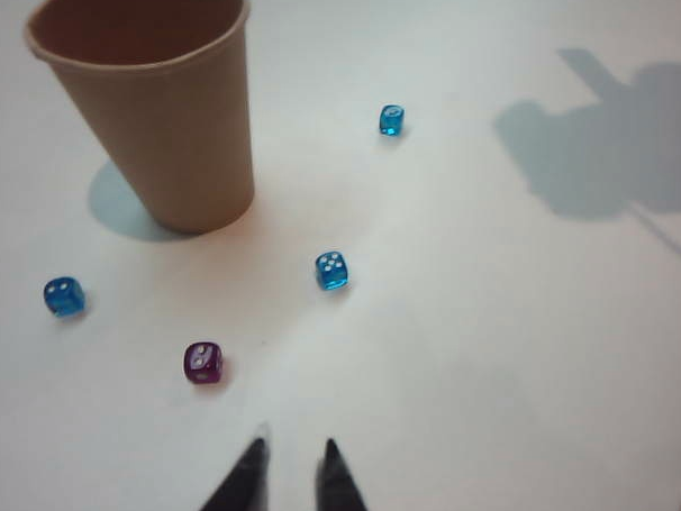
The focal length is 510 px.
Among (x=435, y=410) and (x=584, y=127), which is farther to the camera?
(x=584, y=127)

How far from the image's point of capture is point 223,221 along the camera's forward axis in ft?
0.79

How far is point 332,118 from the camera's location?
0.948ft

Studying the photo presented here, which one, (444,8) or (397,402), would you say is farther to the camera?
(444,8)

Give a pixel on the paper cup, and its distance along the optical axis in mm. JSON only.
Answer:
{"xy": [159, 109], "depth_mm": 175}

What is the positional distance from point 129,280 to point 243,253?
0.05 metres

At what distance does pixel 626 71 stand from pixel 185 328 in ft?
0.96

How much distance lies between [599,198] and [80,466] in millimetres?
249

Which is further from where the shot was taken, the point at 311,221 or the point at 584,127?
the point at 584,127

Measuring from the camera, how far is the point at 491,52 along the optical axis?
1.064ft

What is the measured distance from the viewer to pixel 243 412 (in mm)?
190

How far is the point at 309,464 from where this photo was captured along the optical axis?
178 millimetres

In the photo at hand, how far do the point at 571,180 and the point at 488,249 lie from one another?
0.213ft

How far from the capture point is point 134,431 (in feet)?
0.61

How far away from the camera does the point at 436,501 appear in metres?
0.17

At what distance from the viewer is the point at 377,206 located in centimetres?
24.9

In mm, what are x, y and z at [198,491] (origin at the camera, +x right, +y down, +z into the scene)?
(-48, 80, 174)

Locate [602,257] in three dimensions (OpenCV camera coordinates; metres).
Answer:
(0.117, 0.001, 0.227)

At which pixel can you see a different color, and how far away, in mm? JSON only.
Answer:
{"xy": [203, 363], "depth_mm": 189}
